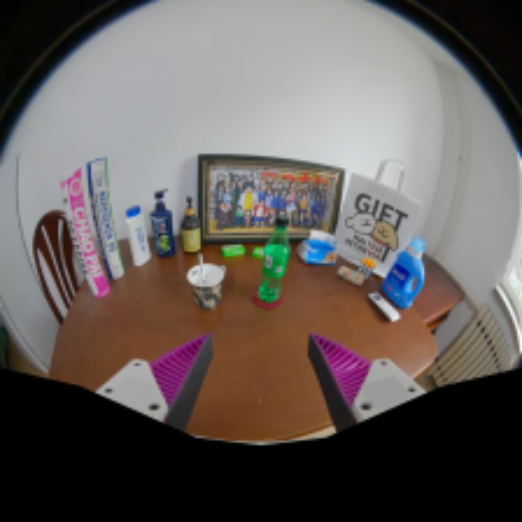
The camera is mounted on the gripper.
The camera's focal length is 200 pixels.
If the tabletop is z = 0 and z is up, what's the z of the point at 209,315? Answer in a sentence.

It's 0 mm up.

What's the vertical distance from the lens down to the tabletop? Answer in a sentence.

It's 418 mm up.

